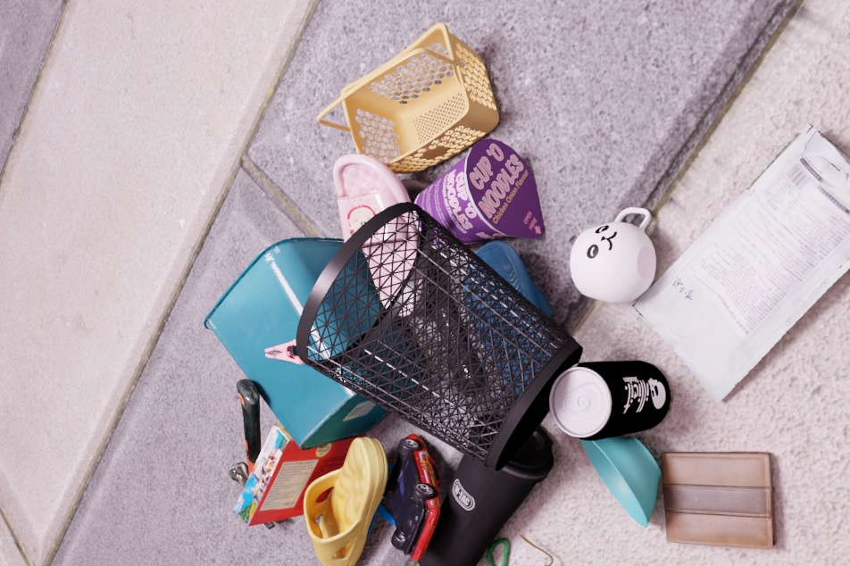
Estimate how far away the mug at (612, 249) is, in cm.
91.1
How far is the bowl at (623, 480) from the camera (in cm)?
89.9
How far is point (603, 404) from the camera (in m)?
0.83
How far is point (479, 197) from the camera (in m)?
0.95
